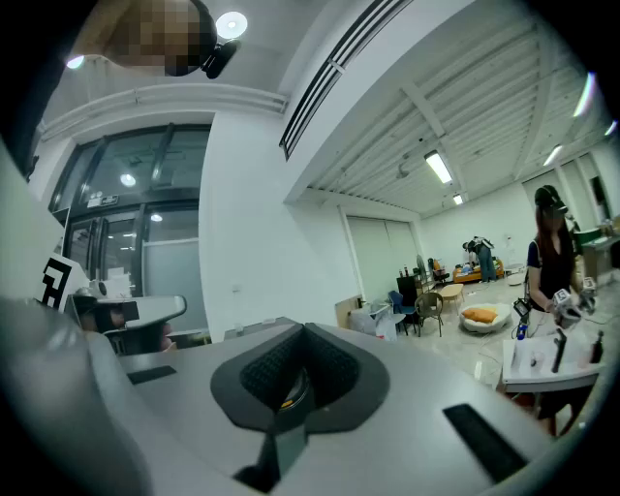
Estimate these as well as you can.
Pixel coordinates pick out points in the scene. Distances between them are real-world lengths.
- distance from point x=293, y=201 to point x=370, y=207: 2.0 m.
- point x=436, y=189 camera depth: 2.8 m.
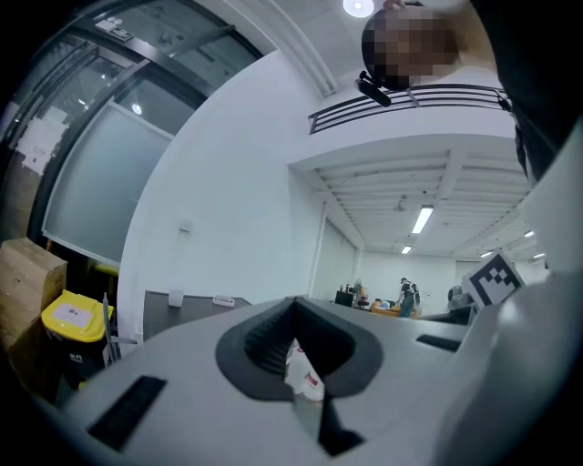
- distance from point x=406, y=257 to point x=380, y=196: 4.2 m.
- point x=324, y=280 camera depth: 3.0 m.
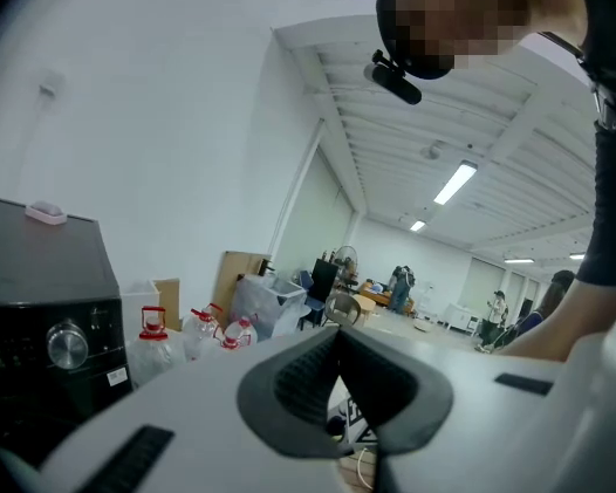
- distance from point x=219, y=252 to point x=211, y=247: 0.1 m.
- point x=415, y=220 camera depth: 4.4 m.
